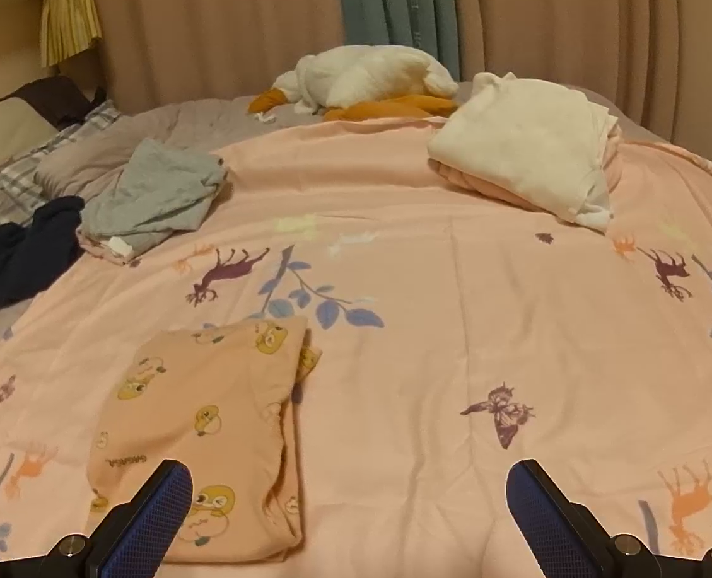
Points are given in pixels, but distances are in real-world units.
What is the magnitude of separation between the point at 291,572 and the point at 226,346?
0.575ft

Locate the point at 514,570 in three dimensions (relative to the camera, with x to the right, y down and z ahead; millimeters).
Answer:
(93, 157, 166)

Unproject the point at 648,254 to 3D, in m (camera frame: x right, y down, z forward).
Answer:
(0.383, -0.064, 0.407)

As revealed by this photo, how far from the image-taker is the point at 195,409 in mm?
252

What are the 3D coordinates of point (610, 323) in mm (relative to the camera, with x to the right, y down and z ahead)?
(247, 24, 320)

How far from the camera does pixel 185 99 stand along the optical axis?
4.143 feet

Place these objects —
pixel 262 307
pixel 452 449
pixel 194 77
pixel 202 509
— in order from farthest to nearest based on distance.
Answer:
pixel 194 77
pixel 262 307
pixel 452 449
pixel 202 509

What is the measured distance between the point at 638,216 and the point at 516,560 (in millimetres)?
528

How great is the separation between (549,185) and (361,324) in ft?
1.09

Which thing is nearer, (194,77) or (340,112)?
(340,112)

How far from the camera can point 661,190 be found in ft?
1.62

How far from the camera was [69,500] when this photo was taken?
8.59 inches

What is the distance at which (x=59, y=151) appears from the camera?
2.268 ft

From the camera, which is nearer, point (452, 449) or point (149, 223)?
point (452, 449)

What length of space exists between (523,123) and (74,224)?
2.435ft

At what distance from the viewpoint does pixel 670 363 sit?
0.889 ft

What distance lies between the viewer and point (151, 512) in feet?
0.23

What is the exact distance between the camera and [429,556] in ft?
0.60

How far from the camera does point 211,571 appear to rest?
0.589 feet

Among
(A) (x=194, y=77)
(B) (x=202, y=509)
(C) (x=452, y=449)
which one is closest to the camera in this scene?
(B) (x=202, y=509)

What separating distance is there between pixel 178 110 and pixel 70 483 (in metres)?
1.27

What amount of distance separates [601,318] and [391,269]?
227mm

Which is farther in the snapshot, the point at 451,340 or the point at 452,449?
the point at 451,340
